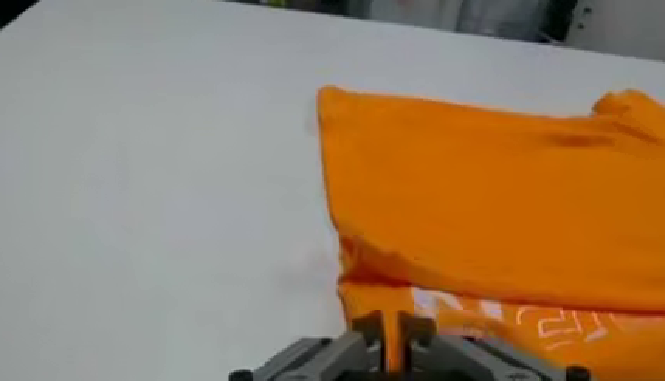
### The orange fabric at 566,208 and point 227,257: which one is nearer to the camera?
point 227,257

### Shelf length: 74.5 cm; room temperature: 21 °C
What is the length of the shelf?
74.5 cm

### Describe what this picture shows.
A gripper at the bottom of the view reaches toward a partly folded orange cloth with white printing, lying on a white table.

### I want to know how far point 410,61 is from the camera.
about 24 in

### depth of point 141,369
about 10 in

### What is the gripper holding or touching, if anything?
Apparently the edge of the cloth

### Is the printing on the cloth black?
No, the printing is white.

